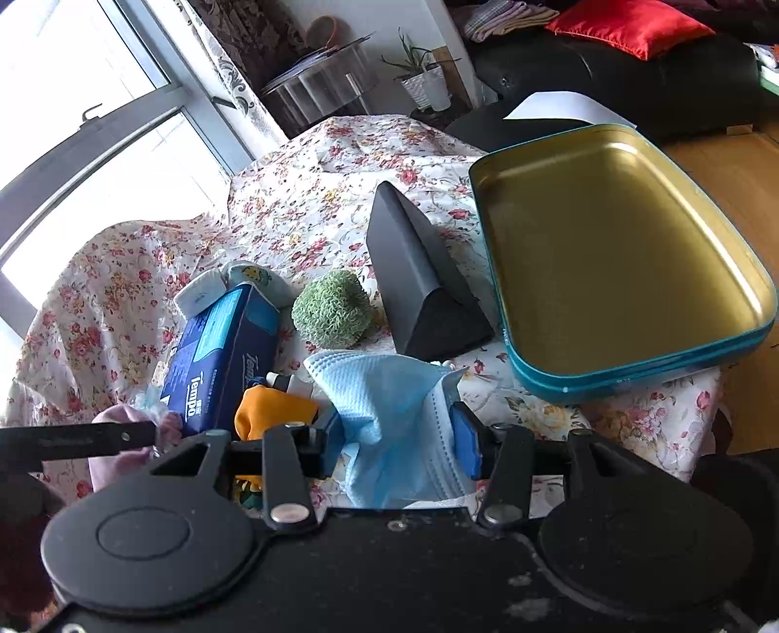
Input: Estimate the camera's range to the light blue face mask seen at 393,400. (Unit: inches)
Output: roughly 5.3 in
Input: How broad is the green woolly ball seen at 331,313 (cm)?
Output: roughly 5.5 cm
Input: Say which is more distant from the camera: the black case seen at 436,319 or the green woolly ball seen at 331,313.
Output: the green woolly ball
